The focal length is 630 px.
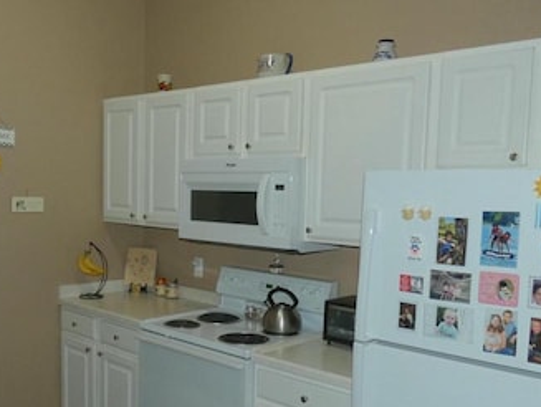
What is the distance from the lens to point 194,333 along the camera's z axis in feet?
9.55

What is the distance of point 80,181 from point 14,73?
72 cm

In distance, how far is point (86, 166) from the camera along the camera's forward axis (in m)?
3.81

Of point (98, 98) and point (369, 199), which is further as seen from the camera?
point (98, 98)

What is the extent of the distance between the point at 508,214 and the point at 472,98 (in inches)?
27.9

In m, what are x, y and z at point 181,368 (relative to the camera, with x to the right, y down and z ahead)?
(-0.42, 0.78, 2.87)

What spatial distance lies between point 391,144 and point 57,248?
2.12 m

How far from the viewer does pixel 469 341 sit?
1.86 m

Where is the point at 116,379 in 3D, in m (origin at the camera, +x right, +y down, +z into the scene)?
(-0.85, 0.97, 3.32)

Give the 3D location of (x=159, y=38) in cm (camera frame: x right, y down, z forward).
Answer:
(-70, -103, 401)

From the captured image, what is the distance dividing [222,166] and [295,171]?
1.41 ft

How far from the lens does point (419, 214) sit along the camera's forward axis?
6.48 feet

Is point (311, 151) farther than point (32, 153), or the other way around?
point (32, 153)

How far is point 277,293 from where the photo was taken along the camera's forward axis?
3275mm

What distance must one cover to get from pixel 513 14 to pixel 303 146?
0.97 meters

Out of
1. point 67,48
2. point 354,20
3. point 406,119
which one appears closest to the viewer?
point 406,119

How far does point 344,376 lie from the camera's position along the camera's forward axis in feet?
7.68

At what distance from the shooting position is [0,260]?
134 inches

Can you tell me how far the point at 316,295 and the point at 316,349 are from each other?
1.43ft

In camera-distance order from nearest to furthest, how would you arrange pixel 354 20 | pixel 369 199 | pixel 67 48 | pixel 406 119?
pixel 369 199, pixel 406 119, pixel 354 20, pixel 67 48

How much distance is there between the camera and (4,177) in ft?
11.2

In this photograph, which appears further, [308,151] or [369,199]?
[308,151]

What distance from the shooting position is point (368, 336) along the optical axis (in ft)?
6.79
